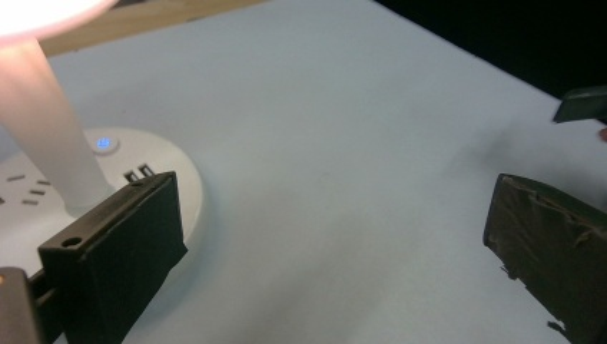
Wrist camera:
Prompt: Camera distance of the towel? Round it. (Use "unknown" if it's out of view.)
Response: unknown

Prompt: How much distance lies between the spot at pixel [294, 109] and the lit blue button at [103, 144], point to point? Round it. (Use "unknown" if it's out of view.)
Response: From the spot at pixel [294, 109] to the lit blue button at [103, 144] it is 16 centimetres.

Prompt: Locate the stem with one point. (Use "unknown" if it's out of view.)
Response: [45, 129]

